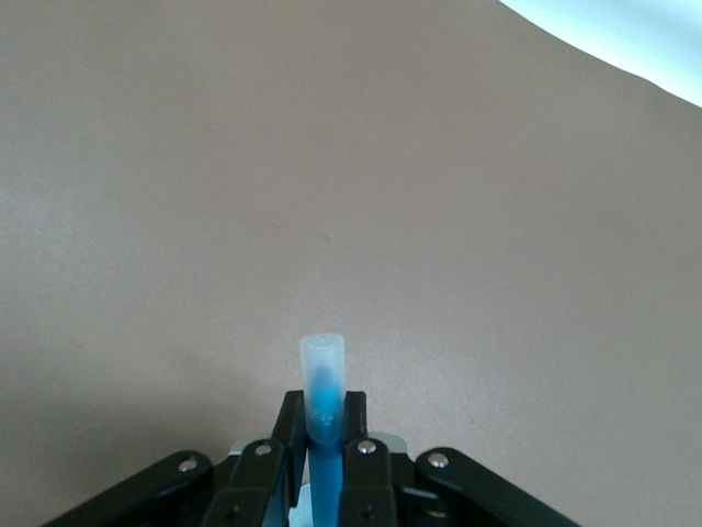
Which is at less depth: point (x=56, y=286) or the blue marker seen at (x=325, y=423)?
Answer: The blue marker seen at (x=325, y=423)
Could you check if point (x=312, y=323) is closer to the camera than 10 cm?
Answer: No
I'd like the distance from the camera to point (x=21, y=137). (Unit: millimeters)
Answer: 305 mm
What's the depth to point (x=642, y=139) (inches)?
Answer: 15.6 in
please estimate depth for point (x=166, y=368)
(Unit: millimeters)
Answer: 273 mm
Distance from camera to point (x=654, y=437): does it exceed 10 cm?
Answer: Yes
